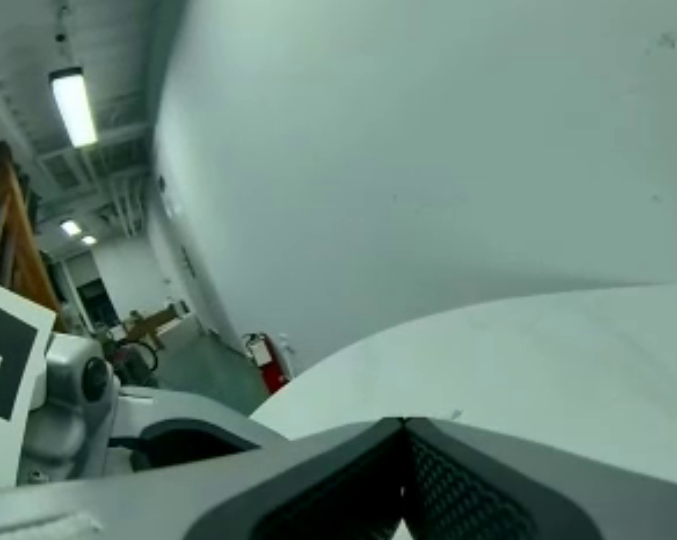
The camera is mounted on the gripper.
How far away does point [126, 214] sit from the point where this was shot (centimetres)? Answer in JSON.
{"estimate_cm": 445.2}
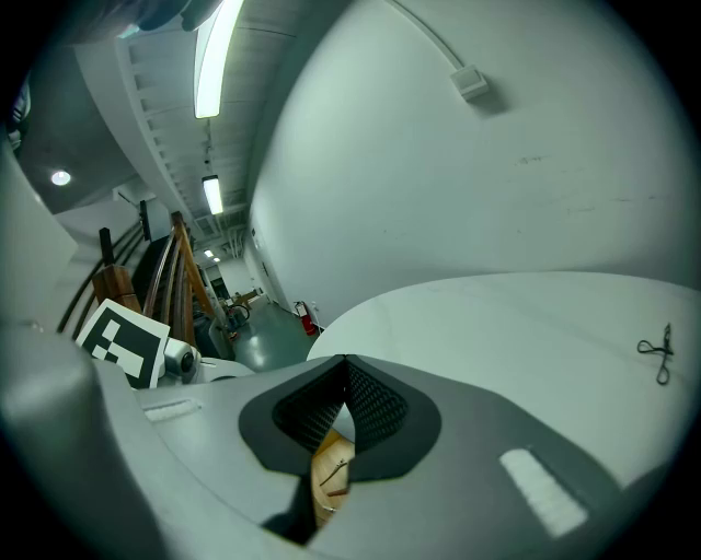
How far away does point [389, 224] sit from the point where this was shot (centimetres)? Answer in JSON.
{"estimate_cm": 68.0}
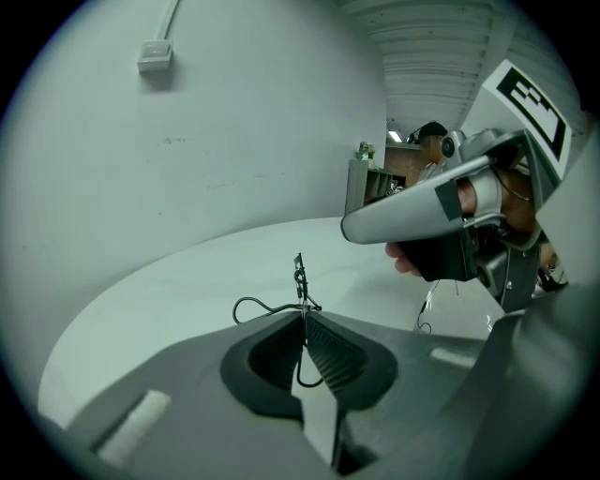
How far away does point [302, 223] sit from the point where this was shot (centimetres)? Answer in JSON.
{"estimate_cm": 53.7}
